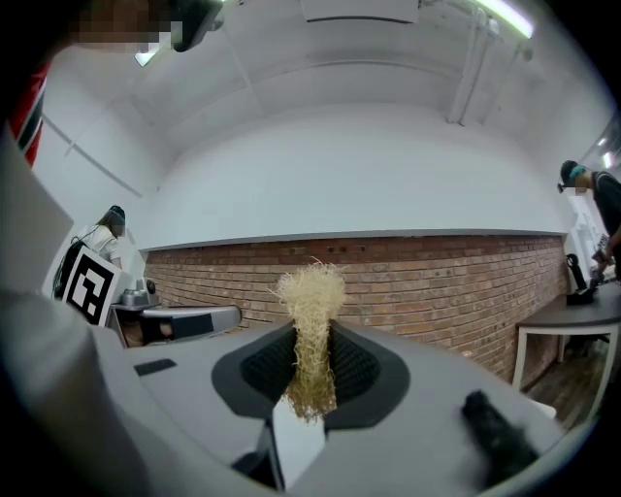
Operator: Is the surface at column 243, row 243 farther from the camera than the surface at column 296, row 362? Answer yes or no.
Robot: Yes
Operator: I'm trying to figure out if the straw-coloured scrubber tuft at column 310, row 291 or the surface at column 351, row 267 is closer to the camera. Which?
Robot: The straw-coloured scrubber tuft at column 310, row 291
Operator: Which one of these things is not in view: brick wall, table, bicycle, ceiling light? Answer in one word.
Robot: Bicycle
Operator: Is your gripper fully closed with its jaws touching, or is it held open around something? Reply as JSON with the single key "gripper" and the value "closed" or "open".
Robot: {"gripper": "open"}
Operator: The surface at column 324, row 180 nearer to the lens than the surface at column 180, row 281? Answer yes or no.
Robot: Yes
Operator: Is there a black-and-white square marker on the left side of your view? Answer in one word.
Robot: Yes
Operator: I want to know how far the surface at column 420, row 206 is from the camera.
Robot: 74.0 centimetres
